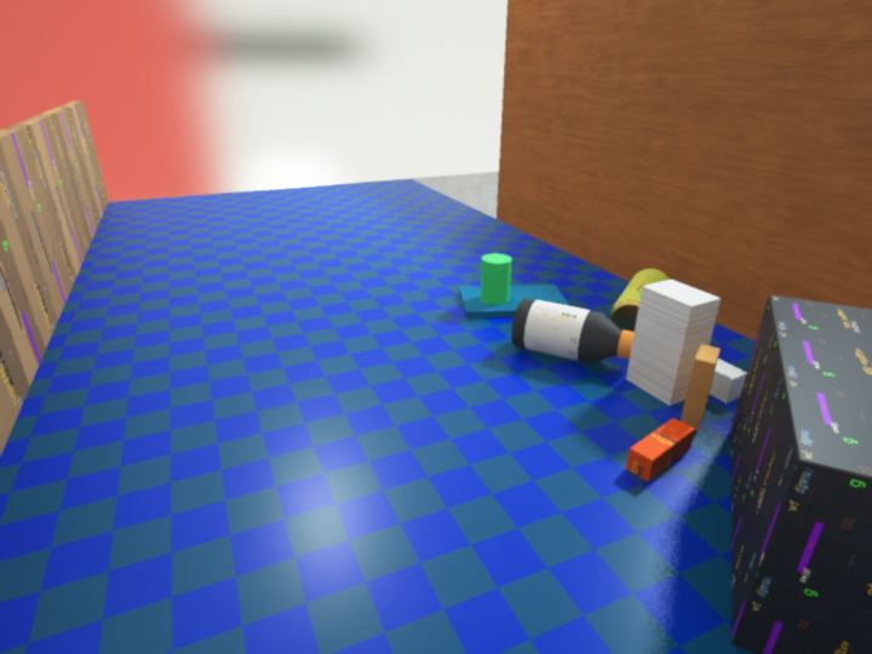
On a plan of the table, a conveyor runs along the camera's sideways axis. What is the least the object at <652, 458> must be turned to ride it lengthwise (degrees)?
~40 degrees
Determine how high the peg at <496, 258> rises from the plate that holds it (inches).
~2.3 in
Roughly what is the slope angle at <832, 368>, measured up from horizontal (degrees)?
~0 degrees
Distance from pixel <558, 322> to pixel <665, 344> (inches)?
~4.5 in
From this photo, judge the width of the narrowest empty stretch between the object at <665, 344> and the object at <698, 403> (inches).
~0.4 in
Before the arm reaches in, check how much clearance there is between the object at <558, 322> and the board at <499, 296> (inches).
~2.2 in
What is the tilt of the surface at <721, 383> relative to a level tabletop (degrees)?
~90 degrees
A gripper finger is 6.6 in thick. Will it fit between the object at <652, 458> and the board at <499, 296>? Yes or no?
yes
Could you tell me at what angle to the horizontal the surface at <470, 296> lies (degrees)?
~0 degrees
